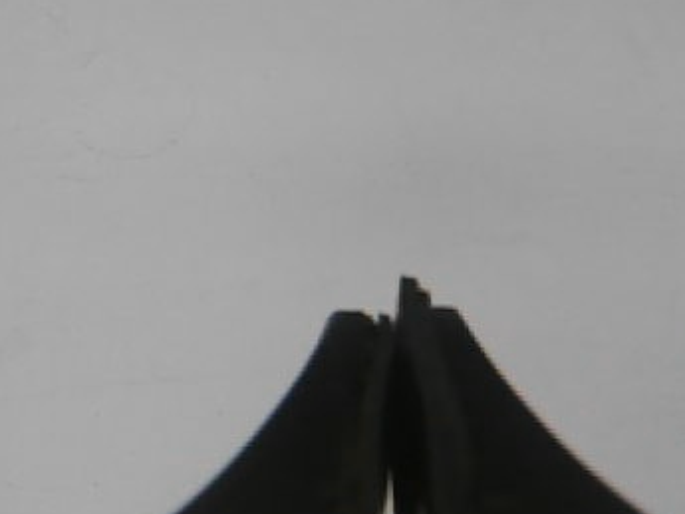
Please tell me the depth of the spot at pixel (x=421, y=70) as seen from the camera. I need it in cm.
41.6 centimetres.
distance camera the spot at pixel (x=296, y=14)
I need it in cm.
43.1 centimetres.
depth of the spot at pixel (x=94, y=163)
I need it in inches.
15.2 inches.
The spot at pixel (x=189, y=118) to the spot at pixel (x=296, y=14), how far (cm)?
7.4 centimetres.
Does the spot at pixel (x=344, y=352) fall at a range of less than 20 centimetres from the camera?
Yes.
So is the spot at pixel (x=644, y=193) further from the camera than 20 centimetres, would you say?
Yes.
